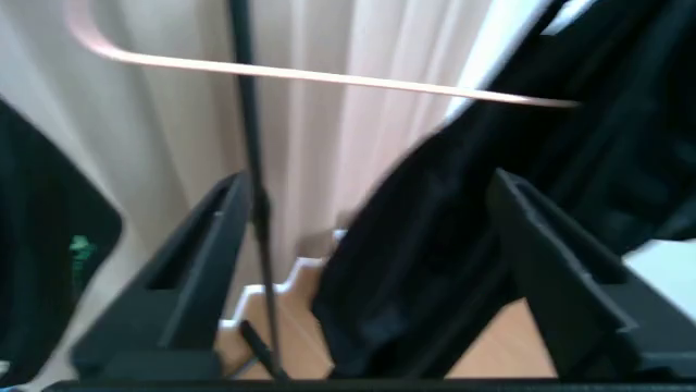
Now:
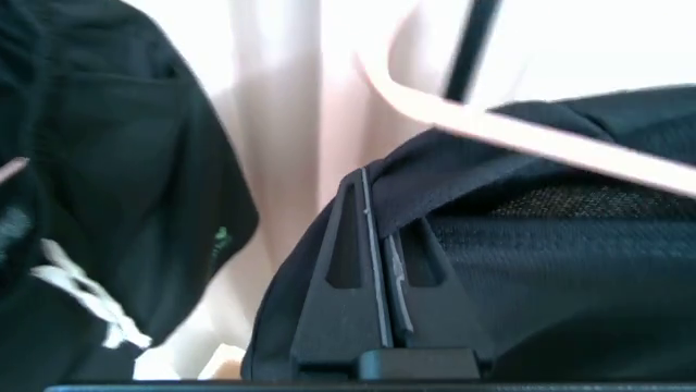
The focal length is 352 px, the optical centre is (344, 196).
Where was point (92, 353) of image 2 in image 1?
out of view
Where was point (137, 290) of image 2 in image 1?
out of view
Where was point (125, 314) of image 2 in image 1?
out of view
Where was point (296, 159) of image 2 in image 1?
[148, 151]
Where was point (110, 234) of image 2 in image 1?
out of view
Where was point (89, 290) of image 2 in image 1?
out of view
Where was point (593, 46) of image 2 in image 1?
out of view
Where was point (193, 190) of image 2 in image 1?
[16, 200]
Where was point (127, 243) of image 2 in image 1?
out of view
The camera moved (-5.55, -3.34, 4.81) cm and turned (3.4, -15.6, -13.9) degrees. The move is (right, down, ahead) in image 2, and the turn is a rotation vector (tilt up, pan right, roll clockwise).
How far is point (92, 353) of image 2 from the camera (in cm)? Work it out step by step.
Match in image 1: out of view, so can't triangulate
Estimated depth: about 30.3 cm
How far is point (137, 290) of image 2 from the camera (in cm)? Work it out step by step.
Match in image 1: out of view, so can't triangulate
Estimated depth: about 34.6 cm
